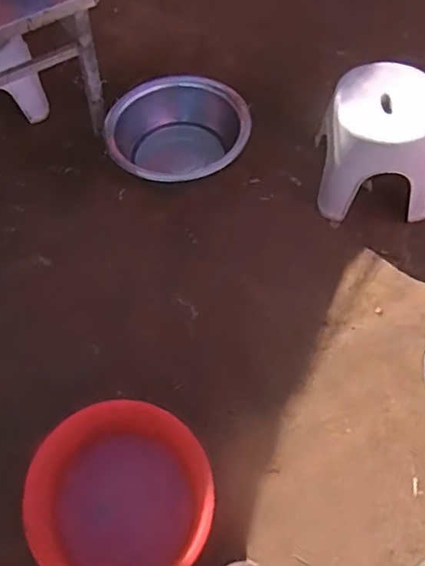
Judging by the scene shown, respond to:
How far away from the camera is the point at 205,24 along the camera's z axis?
2.22 metres

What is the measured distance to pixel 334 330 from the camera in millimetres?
1541

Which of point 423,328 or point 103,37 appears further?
point 103,37

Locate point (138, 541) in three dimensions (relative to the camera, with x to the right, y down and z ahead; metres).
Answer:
(-0.150, 0.511, 1.197)

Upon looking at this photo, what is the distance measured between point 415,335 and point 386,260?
0.22m

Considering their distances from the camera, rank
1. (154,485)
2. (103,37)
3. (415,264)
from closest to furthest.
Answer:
(154,485)
(415,264)
(103,37)

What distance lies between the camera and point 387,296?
159.3 cm

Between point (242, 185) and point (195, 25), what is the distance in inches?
32.51

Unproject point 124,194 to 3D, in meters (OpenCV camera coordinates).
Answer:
(-0.268, -0.268, 1.766)

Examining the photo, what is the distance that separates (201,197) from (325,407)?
0.70m

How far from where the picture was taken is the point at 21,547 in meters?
1.23

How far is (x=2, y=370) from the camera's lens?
1.47 metres

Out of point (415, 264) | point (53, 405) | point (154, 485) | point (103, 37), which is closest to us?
point (154, 485)

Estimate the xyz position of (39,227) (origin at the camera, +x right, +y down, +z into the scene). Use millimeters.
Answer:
(-497, -158, 1650)

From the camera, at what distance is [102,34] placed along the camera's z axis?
6.836 ft

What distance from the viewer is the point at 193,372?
1483 millimetres

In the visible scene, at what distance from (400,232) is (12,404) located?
3.750ft

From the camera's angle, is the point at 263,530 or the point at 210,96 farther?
the point at 210,96

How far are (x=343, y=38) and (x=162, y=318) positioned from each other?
1.37 m

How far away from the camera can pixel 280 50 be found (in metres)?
2.19

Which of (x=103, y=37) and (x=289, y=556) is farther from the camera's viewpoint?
(x=103, y=37)

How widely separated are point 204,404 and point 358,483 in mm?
375

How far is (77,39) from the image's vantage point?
156.9cm
